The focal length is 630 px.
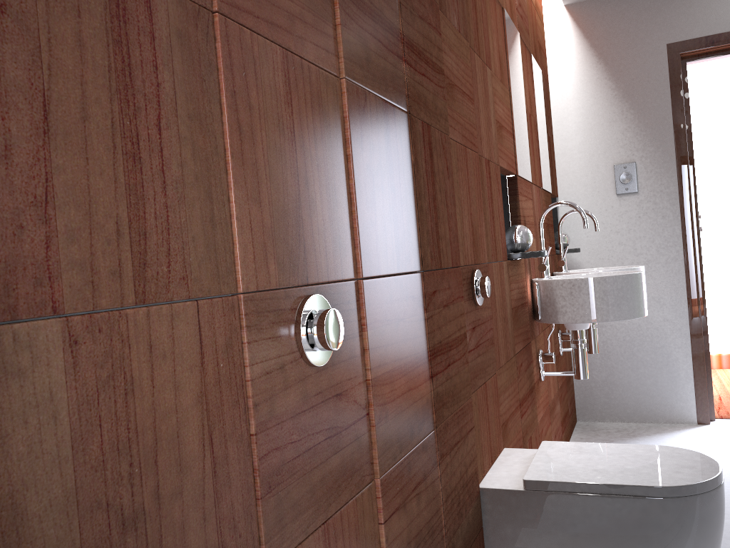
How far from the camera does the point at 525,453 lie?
1201 millimetres

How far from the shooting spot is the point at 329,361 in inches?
35.1

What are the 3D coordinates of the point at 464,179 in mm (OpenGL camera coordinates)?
(193, 183, -1225)

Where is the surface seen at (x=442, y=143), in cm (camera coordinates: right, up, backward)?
(15, 26, -124)

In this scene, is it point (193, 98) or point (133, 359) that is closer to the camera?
point (133, 359)

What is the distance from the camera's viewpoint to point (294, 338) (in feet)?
2.65

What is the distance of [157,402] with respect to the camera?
0.59 m

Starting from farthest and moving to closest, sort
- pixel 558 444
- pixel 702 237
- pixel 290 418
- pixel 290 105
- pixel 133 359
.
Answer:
pixel 558 444 → pixel 702 237 → pixel 290 105 → pixel 290 418 → pixel 133 359

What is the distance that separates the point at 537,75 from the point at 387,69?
28 cm

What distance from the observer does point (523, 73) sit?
1.17 meters

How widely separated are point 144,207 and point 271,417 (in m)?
0.30

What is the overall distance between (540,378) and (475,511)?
0.30 metres

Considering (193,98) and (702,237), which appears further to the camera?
(702,237)

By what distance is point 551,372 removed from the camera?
117 cm

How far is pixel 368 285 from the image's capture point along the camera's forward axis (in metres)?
1.02

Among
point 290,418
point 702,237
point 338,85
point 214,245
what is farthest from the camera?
point 702,237

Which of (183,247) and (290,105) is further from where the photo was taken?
(290,105)

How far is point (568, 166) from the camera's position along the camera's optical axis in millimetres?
1146

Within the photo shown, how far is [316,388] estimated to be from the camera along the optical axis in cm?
85

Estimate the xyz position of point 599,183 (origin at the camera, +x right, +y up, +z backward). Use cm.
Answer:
(42, 16, -113)

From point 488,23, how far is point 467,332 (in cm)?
59

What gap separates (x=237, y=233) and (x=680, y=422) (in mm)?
840

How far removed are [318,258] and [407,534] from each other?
0.53 m
